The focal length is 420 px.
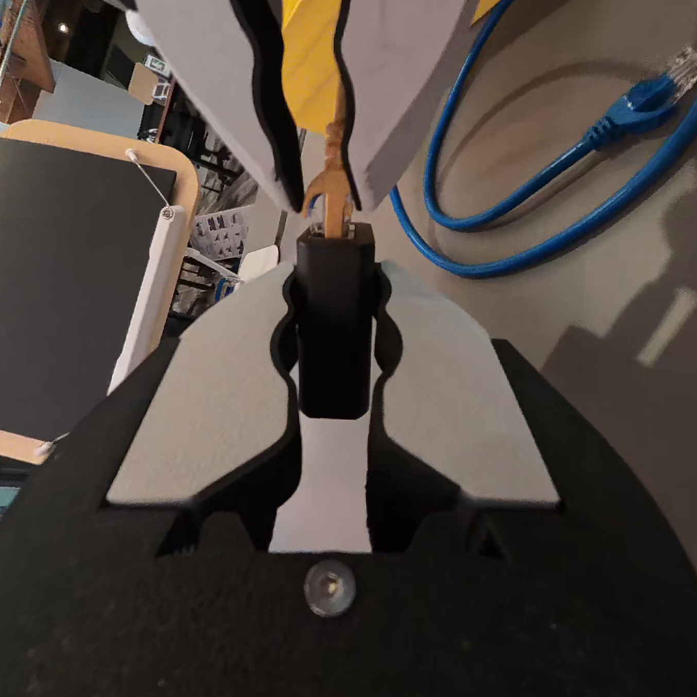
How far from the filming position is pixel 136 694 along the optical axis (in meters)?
0.045

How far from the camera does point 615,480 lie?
2.72 inches

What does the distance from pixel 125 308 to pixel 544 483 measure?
16.50 inches

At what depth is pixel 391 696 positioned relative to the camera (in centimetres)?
4.6

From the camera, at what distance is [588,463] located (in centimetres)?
7.1

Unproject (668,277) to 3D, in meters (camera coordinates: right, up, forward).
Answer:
(0.106, 0.025, 0.139)

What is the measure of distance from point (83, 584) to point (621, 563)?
0.070m

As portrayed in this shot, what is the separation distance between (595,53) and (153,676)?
0.799 ft

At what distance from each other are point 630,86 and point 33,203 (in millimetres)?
510

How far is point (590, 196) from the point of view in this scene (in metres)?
0.165

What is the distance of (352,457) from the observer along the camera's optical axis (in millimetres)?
278

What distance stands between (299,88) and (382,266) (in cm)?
27.7

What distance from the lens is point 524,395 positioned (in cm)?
8.2

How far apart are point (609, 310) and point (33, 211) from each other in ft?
1.675

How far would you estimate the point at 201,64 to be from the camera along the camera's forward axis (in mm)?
81

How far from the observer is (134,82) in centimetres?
359.5

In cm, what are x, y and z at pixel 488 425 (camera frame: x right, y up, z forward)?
(2.5, -1.3, 7.7)

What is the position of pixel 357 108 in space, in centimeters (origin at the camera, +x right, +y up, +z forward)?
(0.2, 5.1, 8.3)
